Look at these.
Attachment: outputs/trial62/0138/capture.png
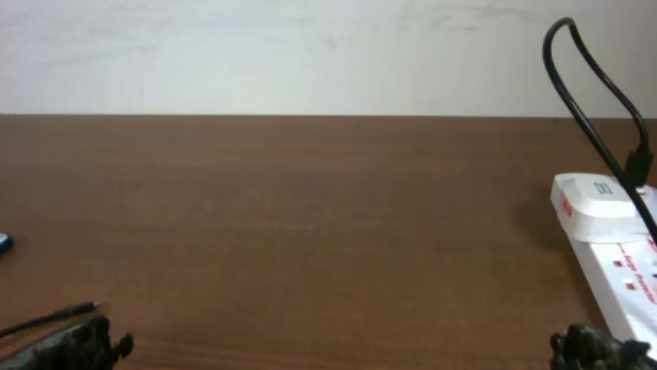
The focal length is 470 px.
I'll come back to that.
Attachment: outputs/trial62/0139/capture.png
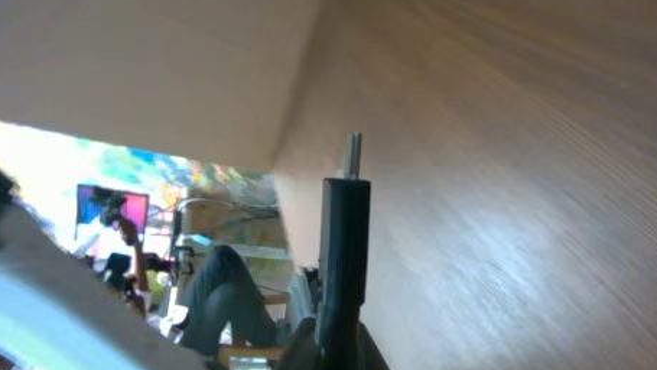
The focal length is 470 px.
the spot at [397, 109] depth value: 44.5 cm
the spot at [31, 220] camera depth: 29.1 cm
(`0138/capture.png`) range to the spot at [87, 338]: 8.8 cm
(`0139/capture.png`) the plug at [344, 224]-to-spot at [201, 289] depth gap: 164.7 cm
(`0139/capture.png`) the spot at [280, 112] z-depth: 83.3 cm
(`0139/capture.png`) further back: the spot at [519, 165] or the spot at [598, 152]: the spot at [519, 165]
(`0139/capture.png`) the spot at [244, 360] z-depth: 168.8 cm
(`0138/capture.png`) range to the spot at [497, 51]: 55.7 cm
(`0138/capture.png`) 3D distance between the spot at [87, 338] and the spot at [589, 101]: 62.6 cm
